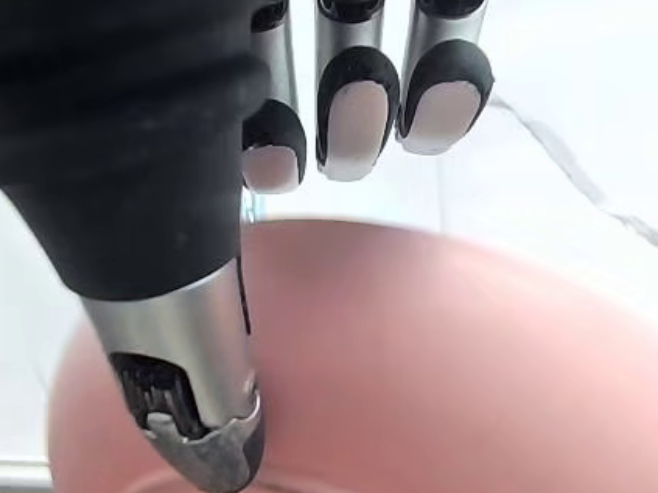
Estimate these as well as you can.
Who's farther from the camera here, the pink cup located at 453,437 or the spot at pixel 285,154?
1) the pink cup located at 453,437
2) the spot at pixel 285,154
2)

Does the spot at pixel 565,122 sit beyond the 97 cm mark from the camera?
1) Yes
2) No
2)

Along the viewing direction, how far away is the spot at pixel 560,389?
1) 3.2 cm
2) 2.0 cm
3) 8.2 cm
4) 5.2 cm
3)

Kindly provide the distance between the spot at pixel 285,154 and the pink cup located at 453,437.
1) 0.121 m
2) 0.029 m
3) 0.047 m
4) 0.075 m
4)

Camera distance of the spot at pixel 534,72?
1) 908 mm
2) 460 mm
2)

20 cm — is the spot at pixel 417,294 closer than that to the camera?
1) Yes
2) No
1)

